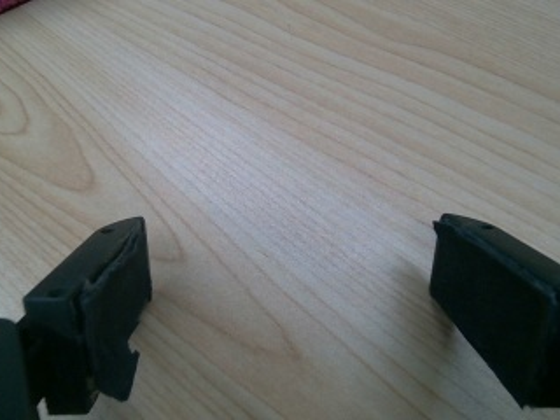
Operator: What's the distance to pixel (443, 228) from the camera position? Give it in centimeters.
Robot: Close to 8.8 cm.
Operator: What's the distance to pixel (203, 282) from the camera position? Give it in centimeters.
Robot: Close to 10.6 cm.
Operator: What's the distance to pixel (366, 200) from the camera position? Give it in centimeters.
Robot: Close to 12.1 cm.
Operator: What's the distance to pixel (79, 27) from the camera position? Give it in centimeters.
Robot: Close to 15.6 cm.
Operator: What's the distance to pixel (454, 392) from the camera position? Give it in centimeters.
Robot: Close to 9.6 cm.
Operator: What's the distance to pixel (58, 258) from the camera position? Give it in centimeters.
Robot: Close to 10.8 cm.
